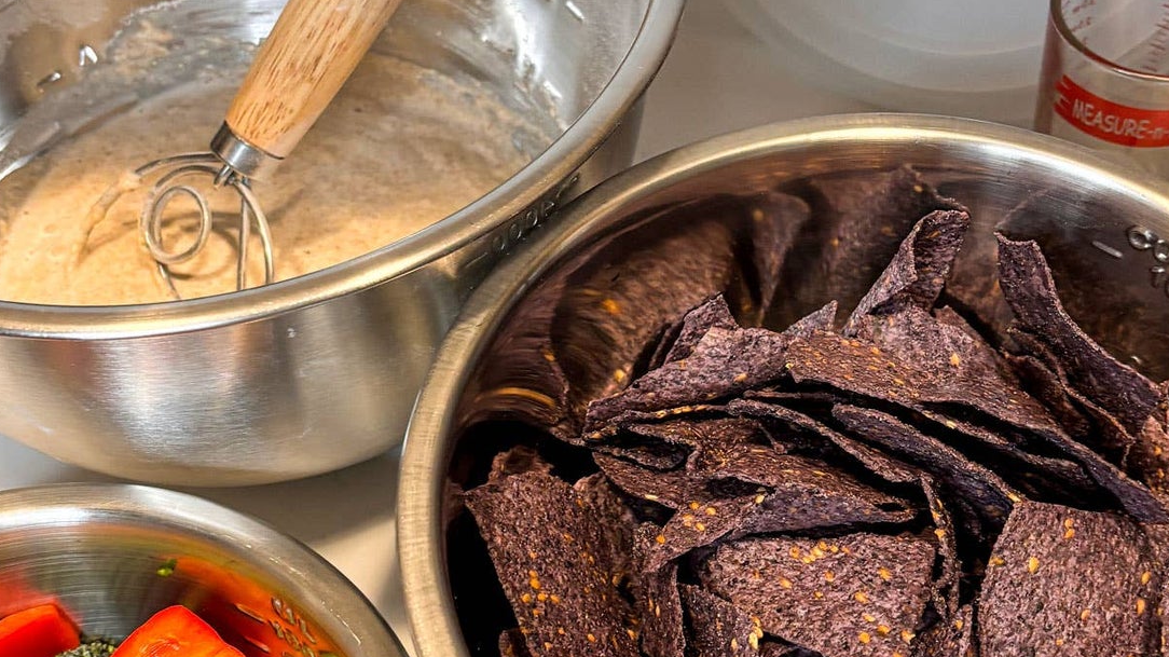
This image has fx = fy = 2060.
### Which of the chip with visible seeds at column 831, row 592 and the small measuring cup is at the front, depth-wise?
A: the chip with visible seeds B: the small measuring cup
A

